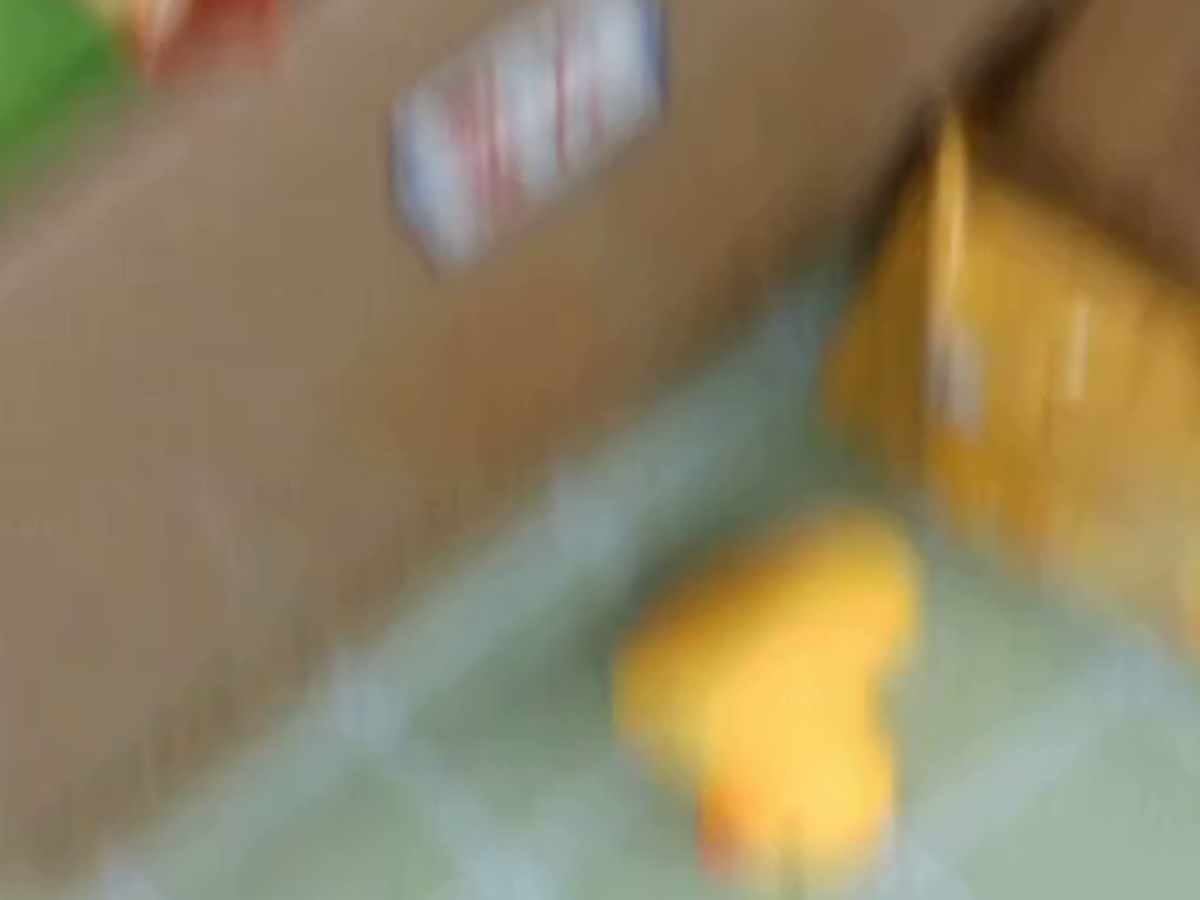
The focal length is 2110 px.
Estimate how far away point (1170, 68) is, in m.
0.299
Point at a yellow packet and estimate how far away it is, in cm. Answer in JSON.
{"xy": [1166, 453], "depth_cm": 29.1}
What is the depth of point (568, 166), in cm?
25.7
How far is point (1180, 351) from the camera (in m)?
0.288
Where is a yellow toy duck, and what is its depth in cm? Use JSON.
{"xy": [753, 674], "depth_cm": 29.1}
